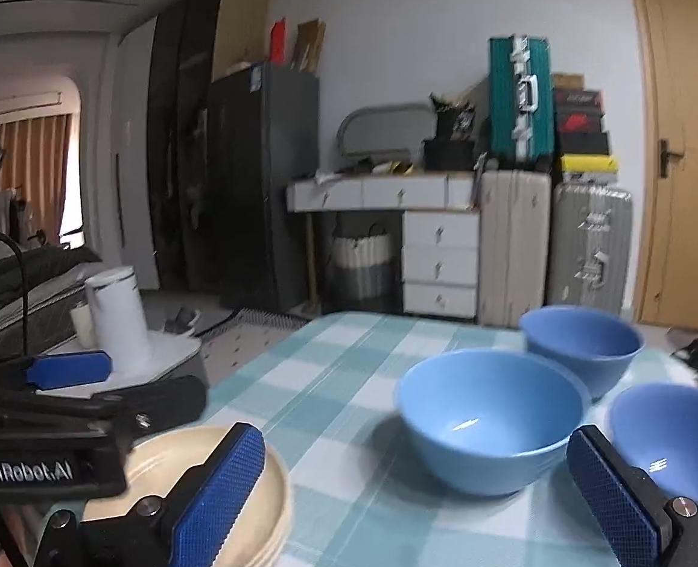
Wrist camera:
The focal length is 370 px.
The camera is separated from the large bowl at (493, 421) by 13.3 inches.
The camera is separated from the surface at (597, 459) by 2.9 inches.
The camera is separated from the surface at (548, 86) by 48.7 inches.
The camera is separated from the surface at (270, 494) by 10.5 inches.
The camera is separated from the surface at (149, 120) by 93.5 inches.
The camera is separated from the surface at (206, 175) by 84.1 inches.
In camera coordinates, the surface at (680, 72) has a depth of 44.6 inches.
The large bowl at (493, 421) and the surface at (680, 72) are 86.7 inches apart.
